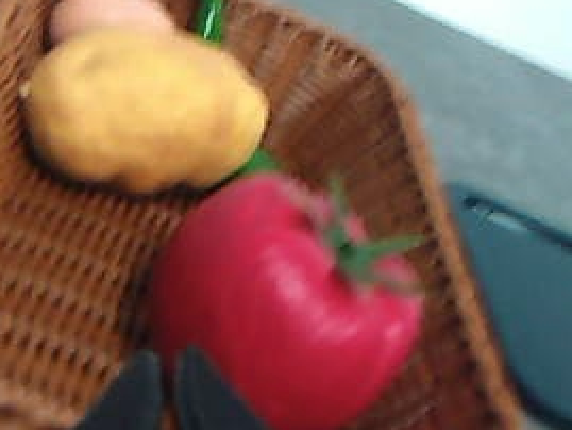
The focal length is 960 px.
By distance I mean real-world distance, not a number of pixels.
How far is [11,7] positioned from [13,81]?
0.03 meters

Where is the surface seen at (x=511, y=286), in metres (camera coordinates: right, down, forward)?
(0.110, 0.034, 0.498)

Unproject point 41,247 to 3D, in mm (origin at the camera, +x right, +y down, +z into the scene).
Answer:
(-84, 12, 327)

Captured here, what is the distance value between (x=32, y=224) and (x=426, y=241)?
5.73 inches

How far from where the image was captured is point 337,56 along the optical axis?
0.47m

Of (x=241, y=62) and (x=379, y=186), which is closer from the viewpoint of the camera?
(x=379, y=186)

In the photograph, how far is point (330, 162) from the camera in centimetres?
45.5

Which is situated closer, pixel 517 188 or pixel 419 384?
pixel 419 384

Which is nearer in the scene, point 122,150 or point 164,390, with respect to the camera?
point 164,390

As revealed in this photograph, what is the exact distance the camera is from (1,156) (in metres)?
0.32

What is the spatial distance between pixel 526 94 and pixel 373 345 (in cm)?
52.3

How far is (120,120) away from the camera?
1.096ft

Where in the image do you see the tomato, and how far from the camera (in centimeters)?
(281, 305), 27.1 centimeters

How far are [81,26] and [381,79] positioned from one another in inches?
5.92

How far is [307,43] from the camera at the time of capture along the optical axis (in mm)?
463

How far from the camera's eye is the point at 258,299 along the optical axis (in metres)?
0.27

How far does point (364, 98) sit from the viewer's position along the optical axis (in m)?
0.46

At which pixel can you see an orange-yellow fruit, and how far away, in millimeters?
(143, 109), 336 millimeters

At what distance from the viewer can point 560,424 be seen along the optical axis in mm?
432
